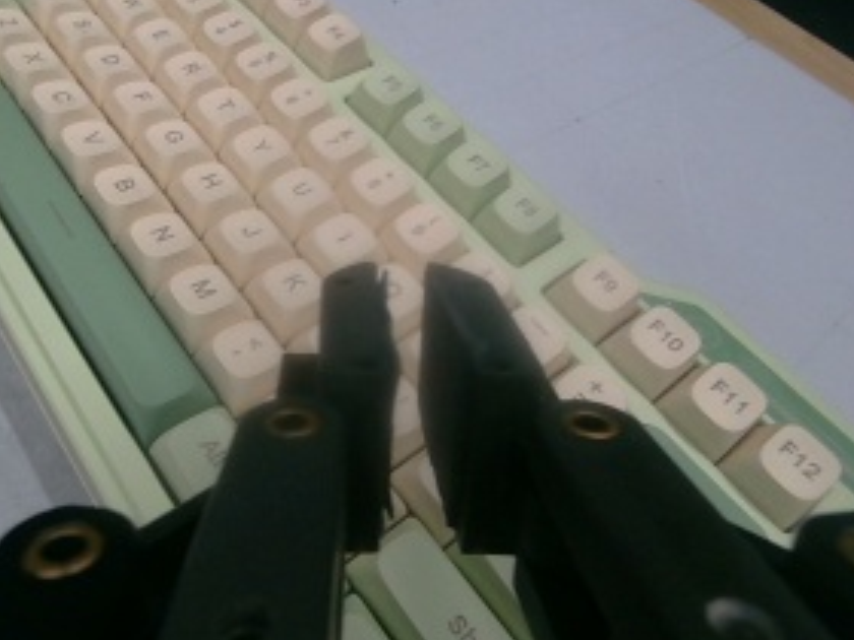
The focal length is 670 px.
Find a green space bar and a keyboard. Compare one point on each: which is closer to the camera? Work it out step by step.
Green space bar: pixel (150, 382), depth ≈ 13.8 cm
Keyboard: pixel (178, 147), depth ≈ 17.6 cm
Depths: 13.8 < 17.6
Closer to the camera: green space bar
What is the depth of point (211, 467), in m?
0.130
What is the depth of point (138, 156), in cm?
18.0
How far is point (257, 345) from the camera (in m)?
0.146
